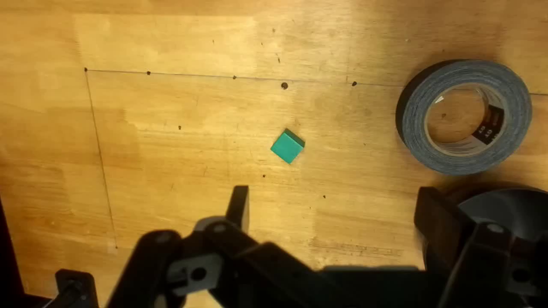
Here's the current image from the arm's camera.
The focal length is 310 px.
The small green block has a width of 36 mm.
